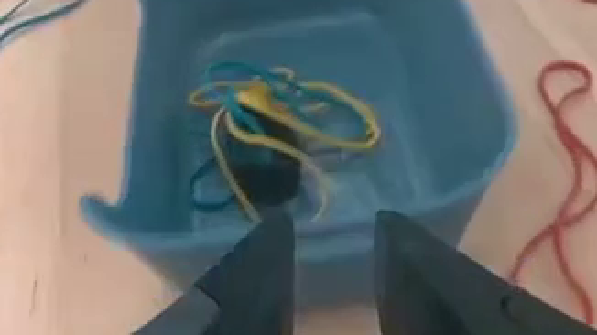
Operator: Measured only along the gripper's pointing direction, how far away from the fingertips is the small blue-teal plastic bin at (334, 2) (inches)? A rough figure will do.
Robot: 10 inches
